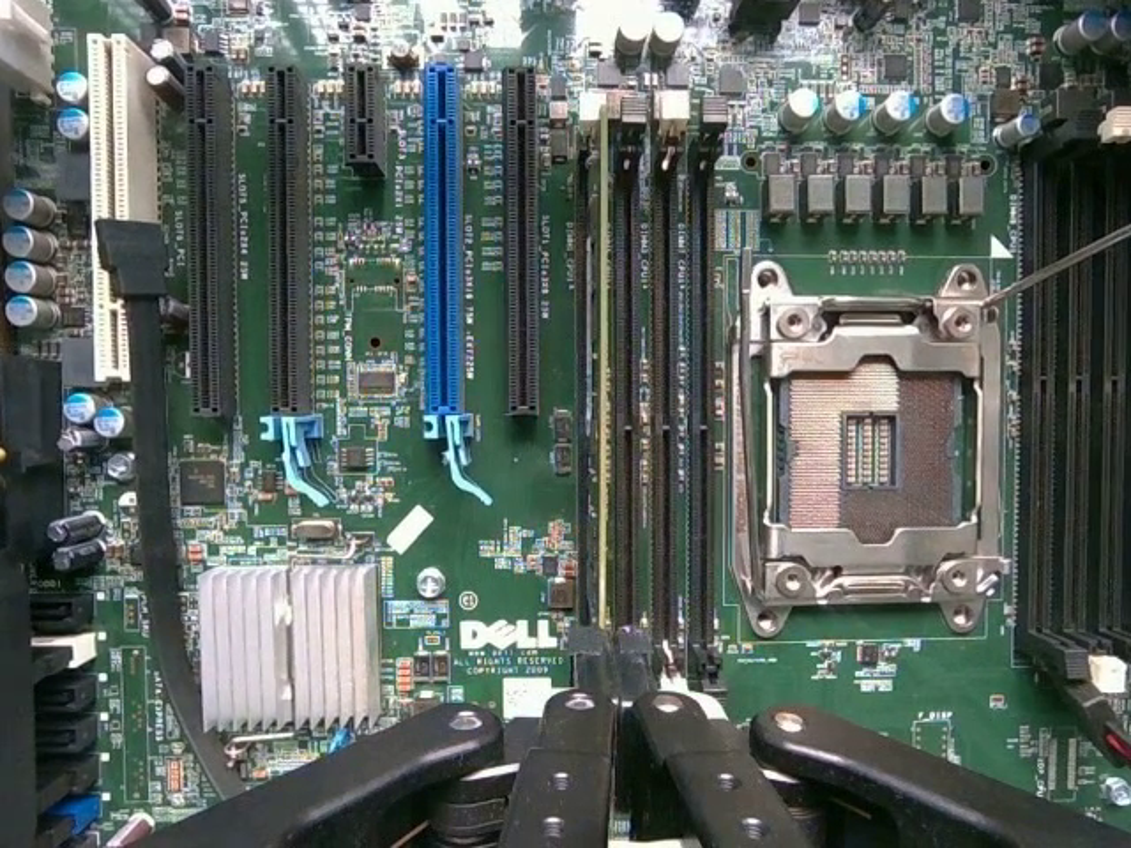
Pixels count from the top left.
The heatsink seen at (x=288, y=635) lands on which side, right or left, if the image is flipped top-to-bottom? Left.
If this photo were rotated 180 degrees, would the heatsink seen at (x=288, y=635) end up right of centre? Yes.
